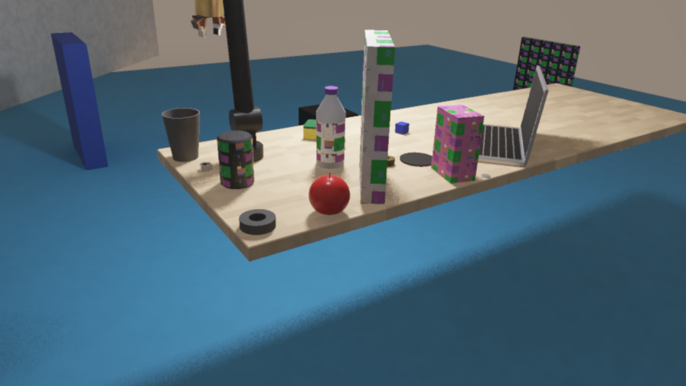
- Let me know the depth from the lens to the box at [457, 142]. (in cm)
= 113
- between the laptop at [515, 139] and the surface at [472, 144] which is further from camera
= laptop at [515, 139]
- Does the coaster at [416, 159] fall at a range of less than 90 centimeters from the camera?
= Nope.
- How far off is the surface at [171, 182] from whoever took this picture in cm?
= 272
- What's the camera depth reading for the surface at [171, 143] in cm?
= 123
